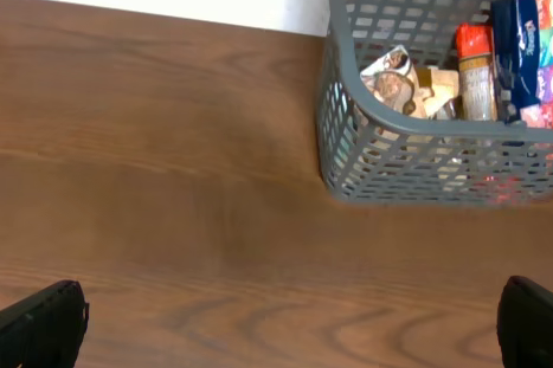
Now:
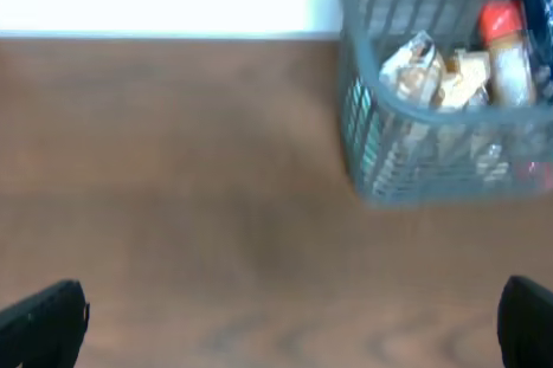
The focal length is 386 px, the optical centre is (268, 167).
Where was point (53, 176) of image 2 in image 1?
[27, 148]
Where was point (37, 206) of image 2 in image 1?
[8, 176]
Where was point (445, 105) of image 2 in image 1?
[415, 117]
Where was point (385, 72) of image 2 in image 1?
[363, 80]
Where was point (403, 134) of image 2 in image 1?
[374, 139]
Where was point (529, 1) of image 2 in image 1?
[498, 29]
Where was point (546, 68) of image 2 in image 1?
[507, 92]
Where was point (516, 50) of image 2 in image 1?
[483, 72]
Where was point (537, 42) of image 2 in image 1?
[501, 67]
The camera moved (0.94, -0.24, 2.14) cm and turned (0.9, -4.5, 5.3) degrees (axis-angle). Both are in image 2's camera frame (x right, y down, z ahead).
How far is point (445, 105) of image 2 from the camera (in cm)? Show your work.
Match in image 1: (415, 117)
Lens distortion: small
Without the rotation = (415, 117) rotated by (-0.9, 4.5, -5.3) degrees = (445, 106)
Shift in y = 106 - 105 = 1 px, too small to triangulate
Depth ≈ 58.9 cm
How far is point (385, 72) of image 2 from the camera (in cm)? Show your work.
Match in image 1: (363, 80)
Lens distortion: small
Without the rotation = (363, 80) rotated by (-0.9, 4.5, -5.3) degrees = (387, 75)
Shift in y = 75 - 72 = 3 px, too small to triangulate
Depth ≈ 61.9 cm
